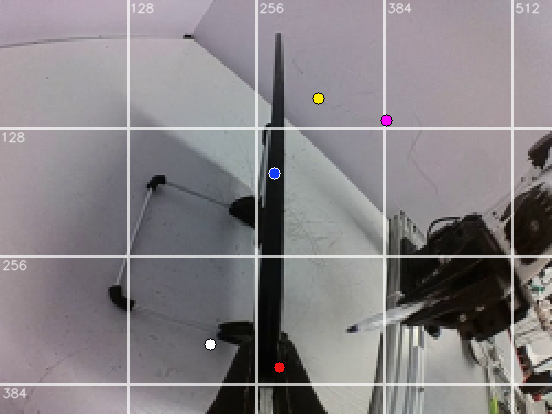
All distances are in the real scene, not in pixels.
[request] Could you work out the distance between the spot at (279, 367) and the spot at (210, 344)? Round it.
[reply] Roughly 19 centimetres
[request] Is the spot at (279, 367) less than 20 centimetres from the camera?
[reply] Yes
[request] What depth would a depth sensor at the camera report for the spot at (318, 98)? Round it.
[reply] Roughly 68 centimetres
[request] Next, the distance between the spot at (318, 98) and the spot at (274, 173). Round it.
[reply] Roughly 63 centimetres
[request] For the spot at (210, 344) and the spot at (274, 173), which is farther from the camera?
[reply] The spot at (210, 344)
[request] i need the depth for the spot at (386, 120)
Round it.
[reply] Roughly 64 centimetres
